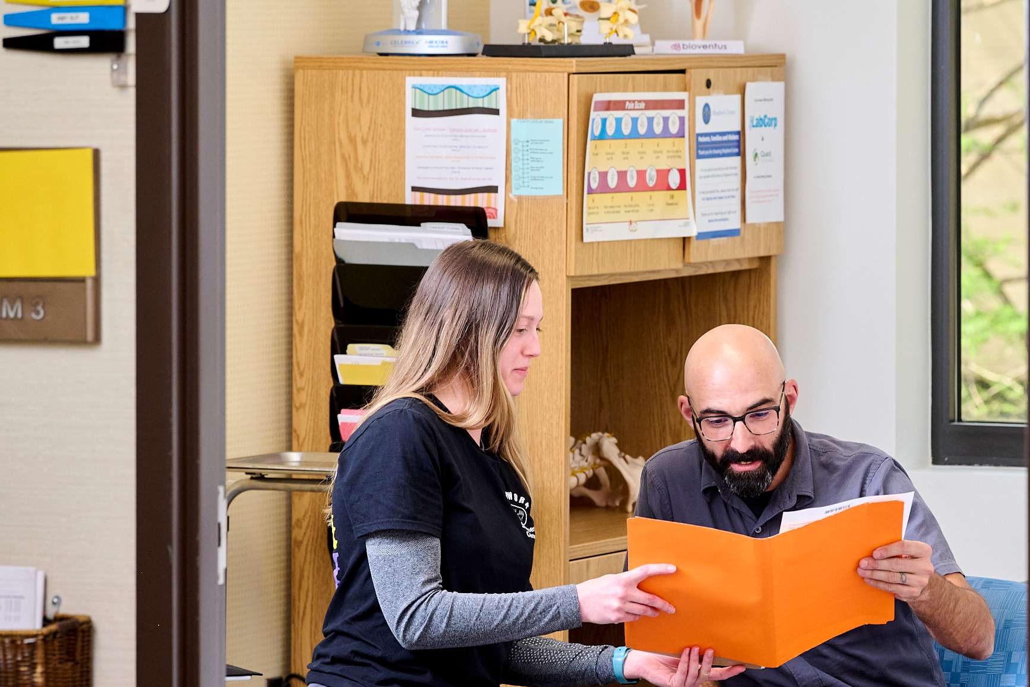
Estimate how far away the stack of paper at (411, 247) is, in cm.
650.4
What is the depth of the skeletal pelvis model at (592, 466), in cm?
765.6
